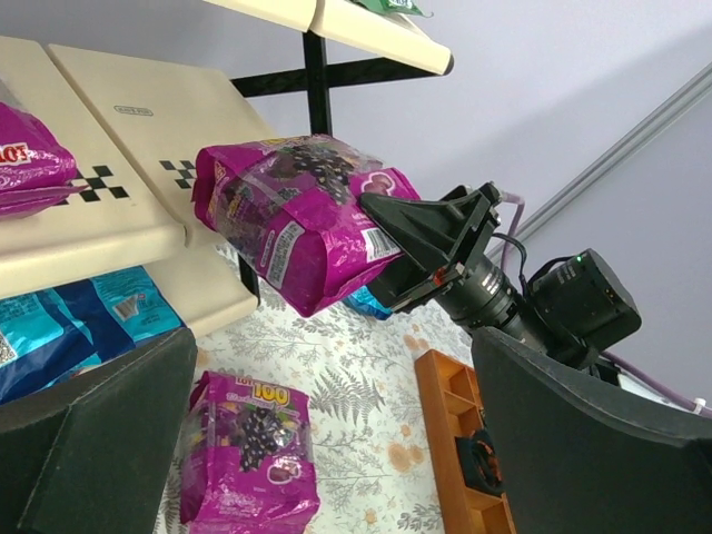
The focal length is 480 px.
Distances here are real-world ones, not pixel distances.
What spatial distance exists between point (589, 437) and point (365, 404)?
681 mm

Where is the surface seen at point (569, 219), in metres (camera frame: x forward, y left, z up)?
(1.101, -0.485, 0.107)

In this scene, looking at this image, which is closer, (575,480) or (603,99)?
(575,480)

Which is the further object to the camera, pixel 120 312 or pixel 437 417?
pixel 437 417

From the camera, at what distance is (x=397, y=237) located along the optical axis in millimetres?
351

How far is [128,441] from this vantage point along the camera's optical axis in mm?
99

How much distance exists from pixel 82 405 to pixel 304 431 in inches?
19.44

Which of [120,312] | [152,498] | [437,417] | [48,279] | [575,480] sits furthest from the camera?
[437,417]

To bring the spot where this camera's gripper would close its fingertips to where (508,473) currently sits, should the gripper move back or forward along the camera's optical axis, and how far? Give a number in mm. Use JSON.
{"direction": "back", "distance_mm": 30}

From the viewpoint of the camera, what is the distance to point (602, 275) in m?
0.36

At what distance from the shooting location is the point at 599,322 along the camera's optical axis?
1.200 ft

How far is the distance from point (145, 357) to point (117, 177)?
1.056ft

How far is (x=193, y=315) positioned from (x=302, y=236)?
1.140 ft

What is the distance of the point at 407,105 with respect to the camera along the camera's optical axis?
851mm

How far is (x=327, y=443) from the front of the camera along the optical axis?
2.102 ft

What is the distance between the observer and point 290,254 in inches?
12.42

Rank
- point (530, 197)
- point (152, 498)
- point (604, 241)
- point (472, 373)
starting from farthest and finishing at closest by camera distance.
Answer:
point (530, 197) → point (604, 241) → point (472, 373) → point (152, 498)

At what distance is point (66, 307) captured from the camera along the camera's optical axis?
0.45m

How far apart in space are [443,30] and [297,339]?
54.2 cm

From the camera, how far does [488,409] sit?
134 mm

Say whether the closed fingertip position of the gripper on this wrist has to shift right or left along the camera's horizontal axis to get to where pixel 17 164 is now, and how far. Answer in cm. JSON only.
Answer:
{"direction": "left", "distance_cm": 17.9}

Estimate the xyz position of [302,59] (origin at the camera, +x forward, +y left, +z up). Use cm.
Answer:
(74.6, 8.5, 32.4)

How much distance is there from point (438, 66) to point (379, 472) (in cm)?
52.5

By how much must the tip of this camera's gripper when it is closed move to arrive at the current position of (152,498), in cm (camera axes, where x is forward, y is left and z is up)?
(-3.7, 4.3, -3.5)

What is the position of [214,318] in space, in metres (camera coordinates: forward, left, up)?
(0.618, 0.185, -0.068)

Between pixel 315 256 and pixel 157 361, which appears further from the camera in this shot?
pixel 315 256

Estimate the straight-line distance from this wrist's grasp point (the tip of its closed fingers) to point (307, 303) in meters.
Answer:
0.18
